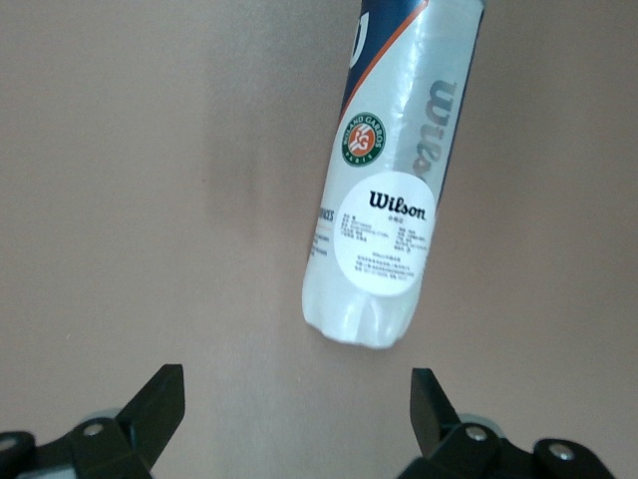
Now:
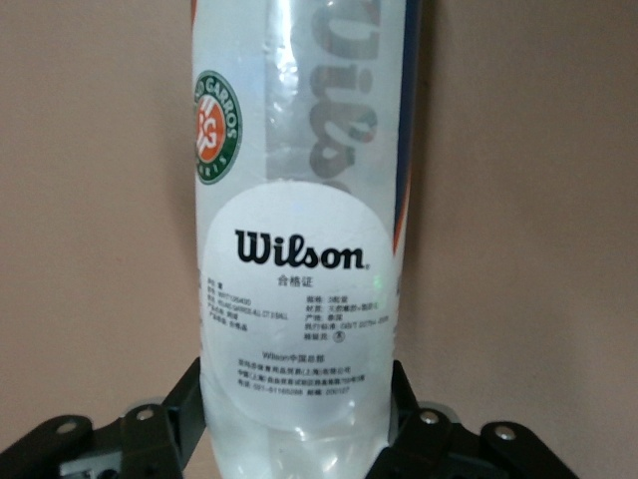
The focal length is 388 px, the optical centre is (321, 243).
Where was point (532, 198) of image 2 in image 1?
[472, 202]
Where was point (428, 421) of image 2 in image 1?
on the gripper
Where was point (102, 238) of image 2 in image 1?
[193, 161]
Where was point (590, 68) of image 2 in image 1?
[516, 137]
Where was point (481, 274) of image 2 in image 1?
[435, 241]
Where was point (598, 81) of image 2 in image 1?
[519, 145]
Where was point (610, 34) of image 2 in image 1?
[529, 122]
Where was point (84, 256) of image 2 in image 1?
[175, 171]
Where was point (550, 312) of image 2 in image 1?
[468, 272]
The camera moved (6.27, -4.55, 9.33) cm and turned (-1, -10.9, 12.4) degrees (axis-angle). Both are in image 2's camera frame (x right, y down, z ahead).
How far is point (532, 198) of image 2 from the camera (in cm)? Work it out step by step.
Match in image 1: (472, 202)
Lens distortion: small
Without the rotation = (472, 202) rotated by (1, 10.9, -12.4) degrees = (550, 148)
Disparity in y = 148 - 198 = -50 px
Pixels from centre = 148 - 243 = -95 px
Depth = (focal length × move down - pixels from centre × move ahead) / disparity = (388 × (-4.55) - (-95) × 9.33) / (-50) = (-1765.4 - (-886.35)) / (-50) = -879.05 / (-50) = 17.6 cm
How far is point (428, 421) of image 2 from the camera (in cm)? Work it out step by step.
Match in image 1: it moves with the camera, so can't triangulate
Estimated depth ≈ 11.1 cm
